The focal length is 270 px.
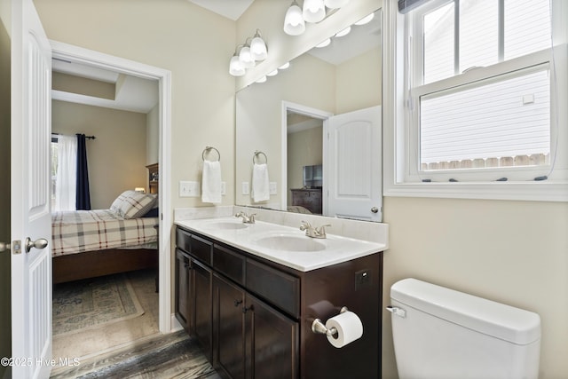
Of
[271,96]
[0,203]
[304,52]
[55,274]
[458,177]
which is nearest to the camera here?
[458,177]

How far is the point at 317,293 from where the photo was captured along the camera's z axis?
3.31 ft

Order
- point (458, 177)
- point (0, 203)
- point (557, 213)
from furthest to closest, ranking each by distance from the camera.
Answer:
point (0, 203) > point (458, 177) > point (557, 213)

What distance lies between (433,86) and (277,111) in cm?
110

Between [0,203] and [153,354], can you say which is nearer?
[0,203]

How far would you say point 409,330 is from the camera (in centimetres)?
101

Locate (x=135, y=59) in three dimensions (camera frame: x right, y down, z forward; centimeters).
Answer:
(-106, -93, 194)

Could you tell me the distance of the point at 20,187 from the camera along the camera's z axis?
3.50ft

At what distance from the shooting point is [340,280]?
1.09 m

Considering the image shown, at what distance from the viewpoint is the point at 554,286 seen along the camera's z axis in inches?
33.2

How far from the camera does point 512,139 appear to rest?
0.97 m

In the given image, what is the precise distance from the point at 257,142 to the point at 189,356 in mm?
1591

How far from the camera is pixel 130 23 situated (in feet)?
6.30

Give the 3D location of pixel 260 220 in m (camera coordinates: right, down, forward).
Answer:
(-0.18, 0.24, 2.11)

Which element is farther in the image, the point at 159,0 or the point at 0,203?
the point at 159,0

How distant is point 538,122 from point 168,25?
2326 mm

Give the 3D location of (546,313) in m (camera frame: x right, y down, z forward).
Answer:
(0.83, 0.39, 0.86)

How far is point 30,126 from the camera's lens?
119cm

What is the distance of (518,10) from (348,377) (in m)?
1.53

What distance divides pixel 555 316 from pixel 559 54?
822 millimetres

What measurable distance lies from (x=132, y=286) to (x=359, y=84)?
9.97 feet

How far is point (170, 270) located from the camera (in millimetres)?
2096
